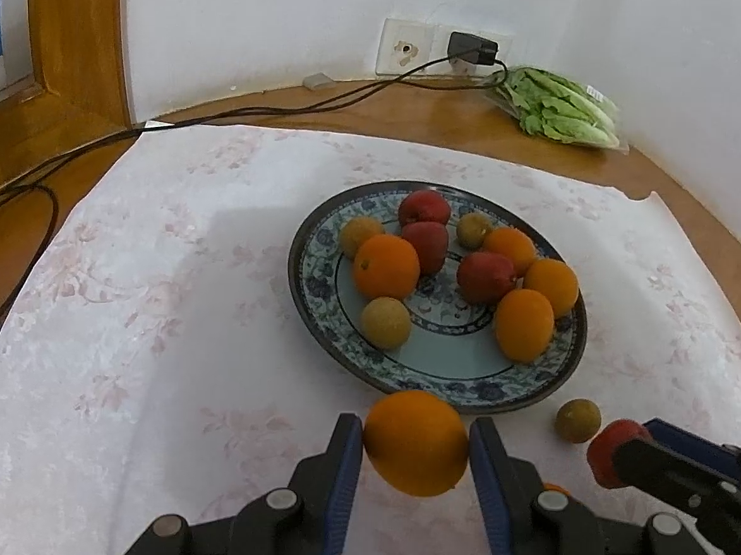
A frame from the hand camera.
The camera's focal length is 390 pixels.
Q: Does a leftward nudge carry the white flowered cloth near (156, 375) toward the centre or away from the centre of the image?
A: Away from the centre.
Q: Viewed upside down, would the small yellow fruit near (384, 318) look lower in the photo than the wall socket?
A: No.
